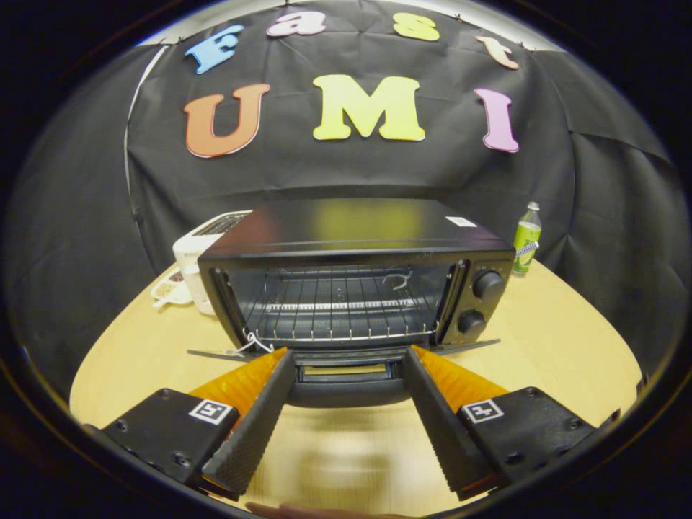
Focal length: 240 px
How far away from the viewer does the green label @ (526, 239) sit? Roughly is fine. 16 inches.
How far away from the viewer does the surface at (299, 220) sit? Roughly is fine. 10 inches.
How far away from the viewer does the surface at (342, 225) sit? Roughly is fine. 9 inches.
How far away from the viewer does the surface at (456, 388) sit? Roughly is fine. 3 inches.
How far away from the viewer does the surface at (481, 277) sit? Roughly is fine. 8 inches.
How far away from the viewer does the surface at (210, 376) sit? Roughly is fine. 9 inches.
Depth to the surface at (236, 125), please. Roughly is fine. 23 inches.
